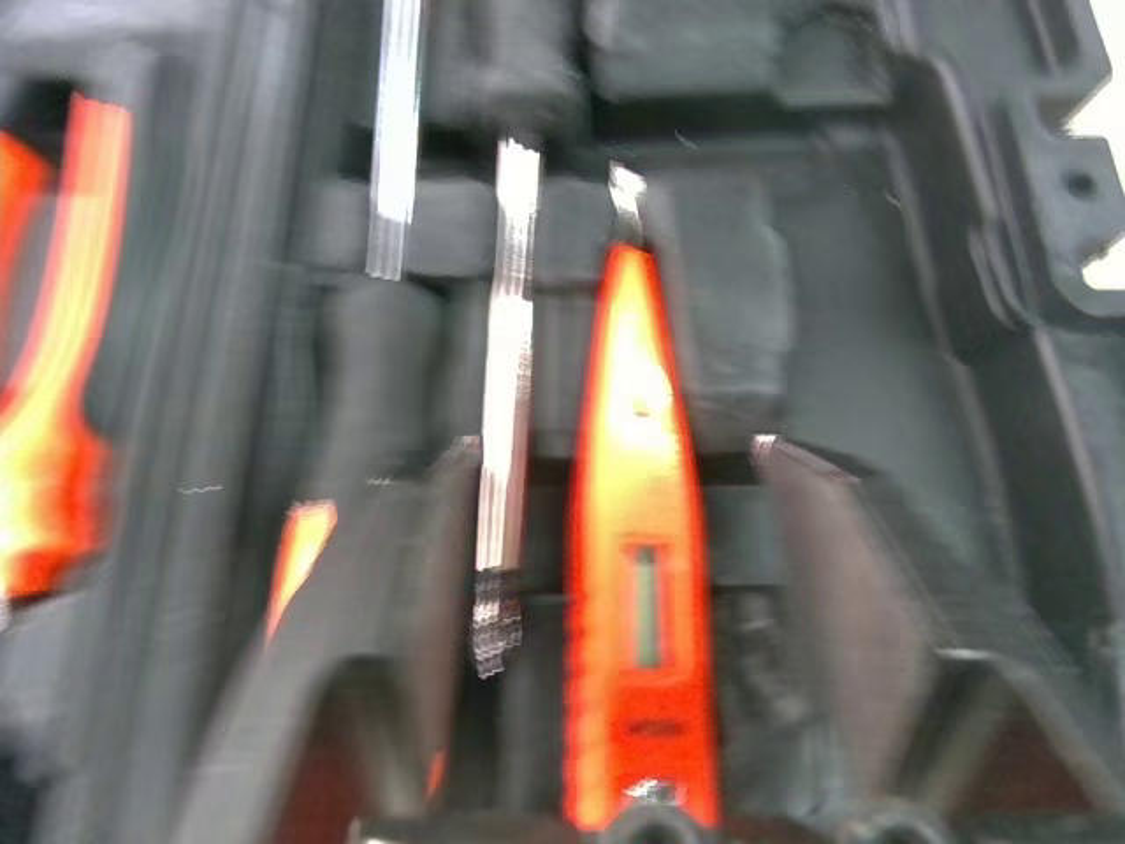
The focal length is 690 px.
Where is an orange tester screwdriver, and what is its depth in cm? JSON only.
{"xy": [638, 760], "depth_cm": 8.9}
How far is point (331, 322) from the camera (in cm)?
11.6
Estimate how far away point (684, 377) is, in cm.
10.8
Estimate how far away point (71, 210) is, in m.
0.13
